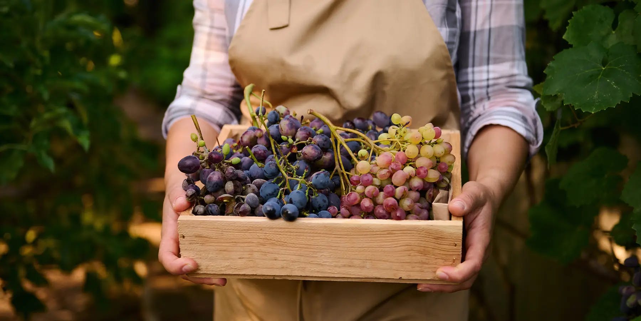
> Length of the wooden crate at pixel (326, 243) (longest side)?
350 millimeters
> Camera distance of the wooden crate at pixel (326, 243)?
1123 millimeters
